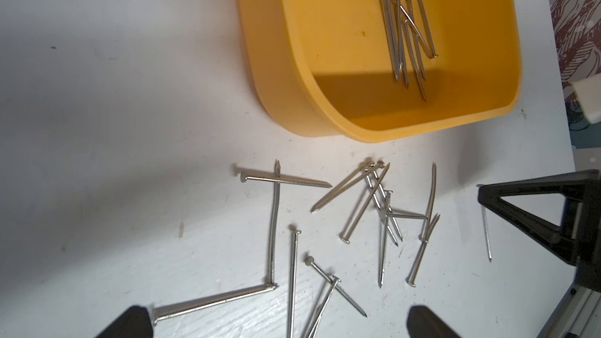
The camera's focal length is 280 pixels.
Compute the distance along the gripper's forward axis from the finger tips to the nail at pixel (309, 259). 3.1 in
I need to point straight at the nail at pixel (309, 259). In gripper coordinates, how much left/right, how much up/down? Right: 0.7 in / down: 2.1 in
